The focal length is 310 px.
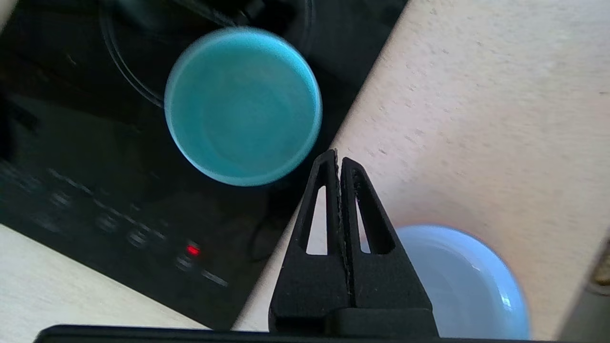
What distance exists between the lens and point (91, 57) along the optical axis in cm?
28.0

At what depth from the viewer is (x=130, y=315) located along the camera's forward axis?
0.936 feet

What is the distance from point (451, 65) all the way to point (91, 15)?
345 millimetres

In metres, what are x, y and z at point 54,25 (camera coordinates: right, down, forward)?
(-0.230, -0.137, 0.279)

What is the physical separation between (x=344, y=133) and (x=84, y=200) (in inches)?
9.79

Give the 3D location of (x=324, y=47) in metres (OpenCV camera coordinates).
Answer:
(0.018, -0.123, 0.297)

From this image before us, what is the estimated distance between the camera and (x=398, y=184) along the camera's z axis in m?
0.30

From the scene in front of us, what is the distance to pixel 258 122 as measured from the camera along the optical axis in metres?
0.28

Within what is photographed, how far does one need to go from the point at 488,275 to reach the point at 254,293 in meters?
0.23

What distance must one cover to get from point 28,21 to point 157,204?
20.3 centimetres

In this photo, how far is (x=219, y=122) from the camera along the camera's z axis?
27.7cm

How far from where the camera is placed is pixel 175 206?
0.925 ft

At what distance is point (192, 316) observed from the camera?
28.4cm

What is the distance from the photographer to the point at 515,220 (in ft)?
1.01

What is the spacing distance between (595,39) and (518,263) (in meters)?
0.24

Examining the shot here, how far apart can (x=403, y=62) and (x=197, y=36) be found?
199mm

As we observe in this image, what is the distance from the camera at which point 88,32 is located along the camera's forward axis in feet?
0.92

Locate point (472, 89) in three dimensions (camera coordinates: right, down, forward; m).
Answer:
(0.166, -0.085, 0.306)
